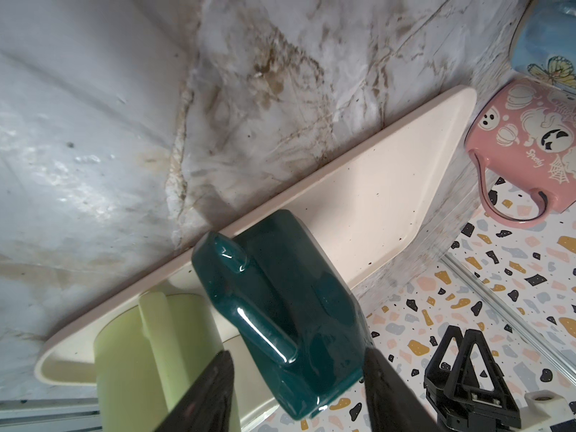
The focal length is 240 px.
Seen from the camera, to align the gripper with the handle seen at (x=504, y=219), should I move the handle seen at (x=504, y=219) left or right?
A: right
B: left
B
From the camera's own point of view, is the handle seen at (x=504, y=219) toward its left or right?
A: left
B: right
B
